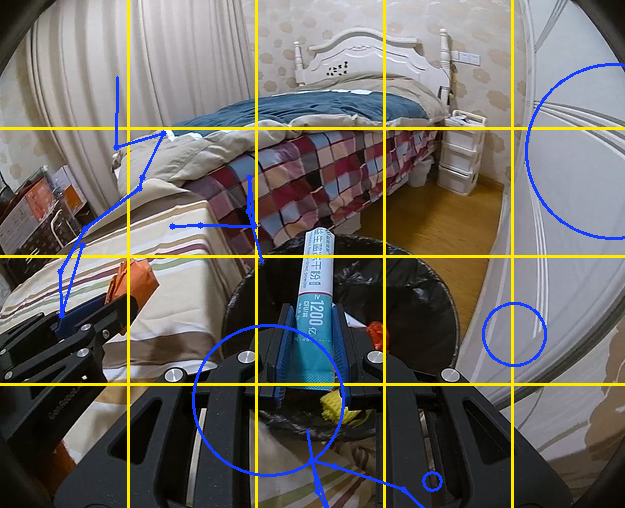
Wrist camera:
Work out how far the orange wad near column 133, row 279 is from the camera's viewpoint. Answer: ~13.0 cm
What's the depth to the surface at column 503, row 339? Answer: ~30.9 cm
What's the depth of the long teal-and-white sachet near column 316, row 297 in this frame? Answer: ~12.2 cm
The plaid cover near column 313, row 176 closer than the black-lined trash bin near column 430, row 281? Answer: no
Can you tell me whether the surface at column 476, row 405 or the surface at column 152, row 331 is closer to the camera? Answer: the surface at column 476, row 405
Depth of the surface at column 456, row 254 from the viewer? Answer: ~106.5 cm
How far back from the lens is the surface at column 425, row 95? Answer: ~120.7 cm
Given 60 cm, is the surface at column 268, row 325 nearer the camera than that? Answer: yes
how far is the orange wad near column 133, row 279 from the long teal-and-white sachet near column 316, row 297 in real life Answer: ~12.5 cm
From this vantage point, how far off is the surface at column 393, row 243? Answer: ~117.3 cm
